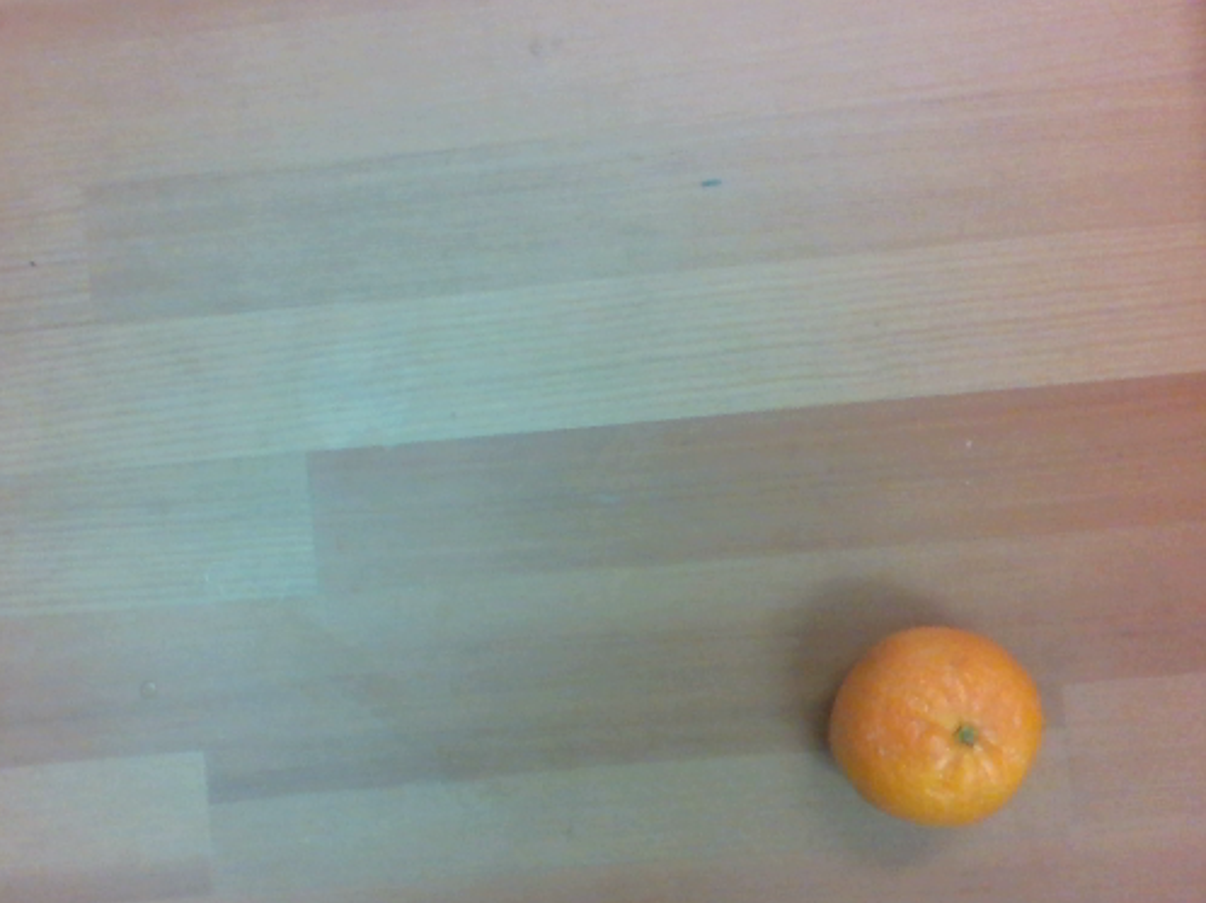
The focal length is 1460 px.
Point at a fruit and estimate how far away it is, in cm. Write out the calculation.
Position in the image: (933, 720)
Endpoints: (891, 814), (979, 638)
Size in the image = sqrt((979 - 891)**2 + (814 - 638)**2) = 197 px
Physical size ~ 5.3 cm
Distance = focal length * physical size / size in the image = 1460 * 5.3 / 197 = 39.3 cm
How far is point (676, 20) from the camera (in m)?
0.432
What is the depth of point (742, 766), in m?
0.420
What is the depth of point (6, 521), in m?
0.429
